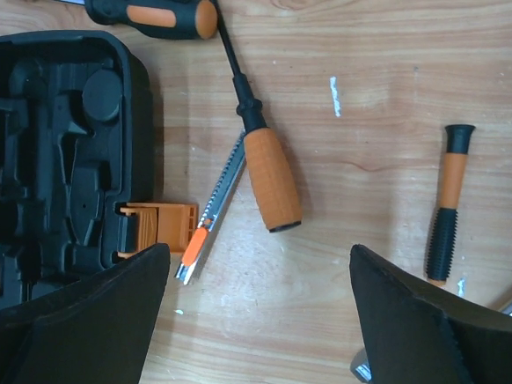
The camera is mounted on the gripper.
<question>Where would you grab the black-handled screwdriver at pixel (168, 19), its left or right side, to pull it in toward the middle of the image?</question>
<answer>right</answer>
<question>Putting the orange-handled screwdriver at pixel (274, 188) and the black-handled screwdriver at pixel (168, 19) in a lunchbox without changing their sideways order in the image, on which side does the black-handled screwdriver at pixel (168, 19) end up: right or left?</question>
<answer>left</answer>
